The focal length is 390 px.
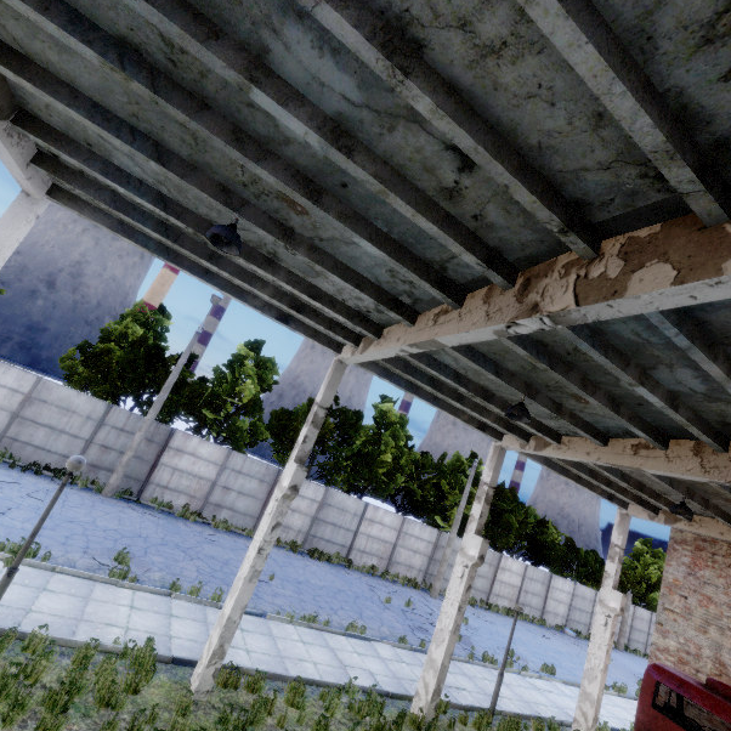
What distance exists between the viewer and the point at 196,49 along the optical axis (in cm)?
358

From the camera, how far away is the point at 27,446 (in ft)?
57.4

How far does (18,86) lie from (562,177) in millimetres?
7148

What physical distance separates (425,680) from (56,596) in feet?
31.1

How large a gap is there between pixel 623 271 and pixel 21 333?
85.8 meters

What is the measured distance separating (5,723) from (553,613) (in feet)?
116

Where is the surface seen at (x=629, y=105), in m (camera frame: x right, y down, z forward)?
(1.80, -1.77, 2.60)

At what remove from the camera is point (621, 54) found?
2.52 m

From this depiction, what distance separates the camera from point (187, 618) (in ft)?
34.8

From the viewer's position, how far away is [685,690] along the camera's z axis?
358 inches

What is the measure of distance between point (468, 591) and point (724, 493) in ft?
22.5

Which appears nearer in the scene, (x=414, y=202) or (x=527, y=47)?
(x=527, y=47)

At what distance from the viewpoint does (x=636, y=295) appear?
3.48 metres

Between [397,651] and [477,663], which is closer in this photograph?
[397,651]

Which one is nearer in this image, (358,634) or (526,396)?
(526,396)

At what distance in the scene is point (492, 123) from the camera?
3493mm

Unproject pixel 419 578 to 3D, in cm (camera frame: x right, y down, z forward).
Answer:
(361, 1409, 2576)

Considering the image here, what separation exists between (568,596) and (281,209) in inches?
1500

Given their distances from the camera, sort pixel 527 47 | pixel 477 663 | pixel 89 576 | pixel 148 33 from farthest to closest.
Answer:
pixel 477 663 > pixel 89 576 > pixel 148 33 > pixel 527 47

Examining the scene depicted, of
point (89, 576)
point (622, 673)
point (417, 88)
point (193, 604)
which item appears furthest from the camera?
point (622, 673)

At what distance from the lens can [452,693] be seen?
12.5 m

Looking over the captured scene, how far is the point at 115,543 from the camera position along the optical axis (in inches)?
529

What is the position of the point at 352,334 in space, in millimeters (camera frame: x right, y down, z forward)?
(-283, -720, 8970)
